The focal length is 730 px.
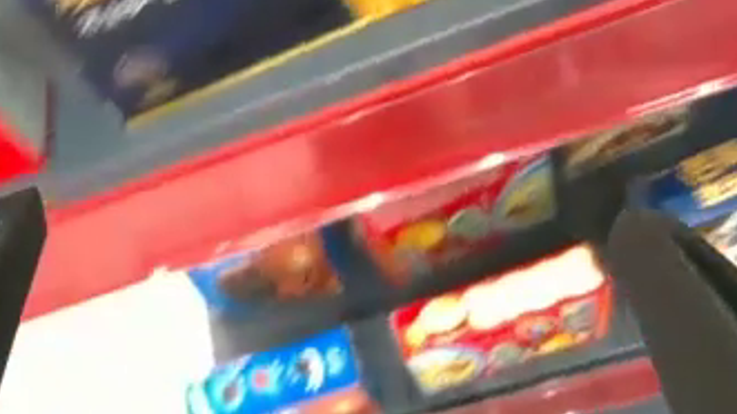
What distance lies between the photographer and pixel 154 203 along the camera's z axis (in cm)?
24.3

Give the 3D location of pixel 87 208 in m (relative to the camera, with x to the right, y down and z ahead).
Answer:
(-0.095, 0.000, 0.240)

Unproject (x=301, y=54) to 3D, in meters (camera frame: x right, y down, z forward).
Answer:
(-0.022, -0.049, 0.238)

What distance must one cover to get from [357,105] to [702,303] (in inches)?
5.69

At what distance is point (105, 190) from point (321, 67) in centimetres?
8.3

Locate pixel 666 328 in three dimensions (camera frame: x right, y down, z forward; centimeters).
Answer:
(4.3, 1.8, 11.2)

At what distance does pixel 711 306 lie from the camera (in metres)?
0.102

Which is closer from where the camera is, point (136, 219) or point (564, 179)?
point (136, 219)

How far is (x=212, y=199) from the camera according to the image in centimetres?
24.6

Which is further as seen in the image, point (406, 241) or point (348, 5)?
point (406, 241)

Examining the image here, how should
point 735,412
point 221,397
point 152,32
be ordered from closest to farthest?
point 735,412, point 152,32, point 221,397

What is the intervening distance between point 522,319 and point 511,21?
1.009 ft

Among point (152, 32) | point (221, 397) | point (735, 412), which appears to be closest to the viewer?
point (735, 412)

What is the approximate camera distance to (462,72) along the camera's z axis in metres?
0.231

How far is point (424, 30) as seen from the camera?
0.231m

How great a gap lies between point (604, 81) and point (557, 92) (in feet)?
0.048

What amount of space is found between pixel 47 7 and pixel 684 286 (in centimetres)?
17.7

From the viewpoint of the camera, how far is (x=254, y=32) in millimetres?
228

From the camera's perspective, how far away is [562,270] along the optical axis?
1.660ft

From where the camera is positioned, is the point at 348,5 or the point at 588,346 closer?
the point at 348,5

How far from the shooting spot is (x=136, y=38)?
0.218m

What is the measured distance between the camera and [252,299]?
617mm

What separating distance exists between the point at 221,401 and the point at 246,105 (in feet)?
1.105
